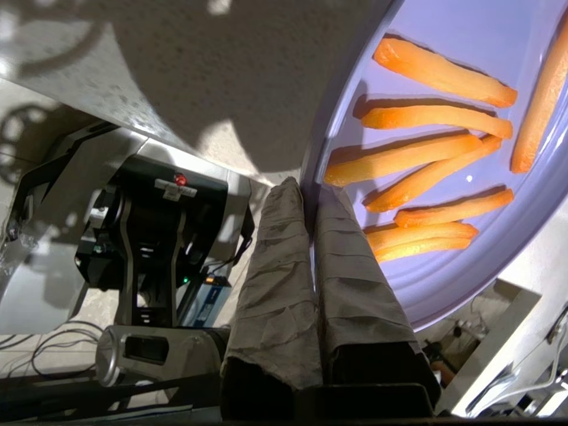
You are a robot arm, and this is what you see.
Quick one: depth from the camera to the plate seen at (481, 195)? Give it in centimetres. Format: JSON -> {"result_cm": 20.5}
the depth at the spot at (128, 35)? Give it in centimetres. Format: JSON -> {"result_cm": 17.1}
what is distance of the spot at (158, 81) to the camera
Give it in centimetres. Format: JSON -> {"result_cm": 18.7}
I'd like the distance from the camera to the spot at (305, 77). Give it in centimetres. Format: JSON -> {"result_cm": 23.5}
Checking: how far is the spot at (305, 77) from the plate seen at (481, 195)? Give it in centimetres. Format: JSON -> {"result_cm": 12.1}
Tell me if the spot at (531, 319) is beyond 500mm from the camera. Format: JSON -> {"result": true}
